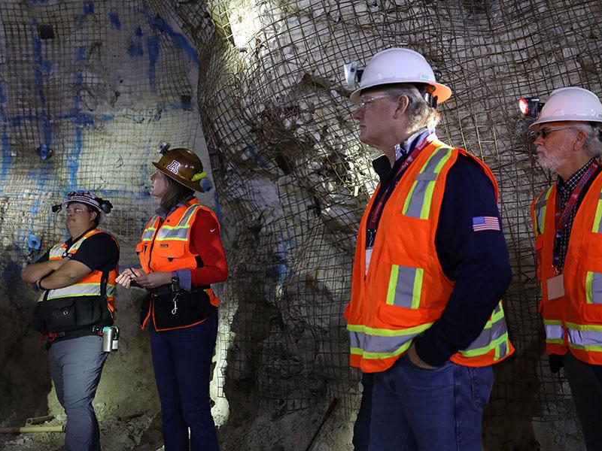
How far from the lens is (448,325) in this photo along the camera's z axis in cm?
198

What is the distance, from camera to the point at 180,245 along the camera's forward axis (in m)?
3.78

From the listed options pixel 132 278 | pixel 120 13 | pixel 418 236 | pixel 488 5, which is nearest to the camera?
pixel 418 236

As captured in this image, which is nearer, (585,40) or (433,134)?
(433,134)

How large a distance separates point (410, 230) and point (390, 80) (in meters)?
0.54

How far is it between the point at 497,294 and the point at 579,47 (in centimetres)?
271

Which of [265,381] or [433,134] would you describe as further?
[265,381]

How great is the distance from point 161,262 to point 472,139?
2016 millimetres

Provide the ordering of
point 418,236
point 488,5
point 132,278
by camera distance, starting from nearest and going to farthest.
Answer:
1. point 418,236
2. point 132,278
3. point 488,5

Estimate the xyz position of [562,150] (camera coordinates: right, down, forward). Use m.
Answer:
(1.09, -0.31, 2.85)

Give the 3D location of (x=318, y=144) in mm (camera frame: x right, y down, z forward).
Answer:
(116, -537, 4448)

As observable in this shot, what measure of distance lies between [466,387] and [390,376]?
9.5 inches

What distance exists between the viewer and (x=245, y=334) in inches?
207

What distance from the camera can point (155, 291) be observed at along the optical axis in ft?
12.3

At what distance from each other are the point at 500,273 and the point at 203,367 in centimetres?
216

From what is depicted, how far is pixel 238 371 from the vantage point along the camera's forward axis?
17.1 ft

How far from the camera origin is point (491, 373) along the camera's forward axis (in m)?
2.19

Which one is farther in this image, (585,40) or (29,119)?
(29,119)

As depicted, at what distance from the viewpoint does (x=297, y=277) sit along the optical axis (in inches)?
187

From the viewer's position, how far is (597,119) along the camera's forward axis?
2.81 meters

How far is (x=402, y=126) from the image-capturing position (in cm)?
228

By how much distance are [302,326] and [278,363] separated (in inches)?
14.6

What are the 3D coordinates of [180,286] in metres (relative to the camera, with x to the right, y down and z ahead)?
(-0.67, 0.33, 3.65)
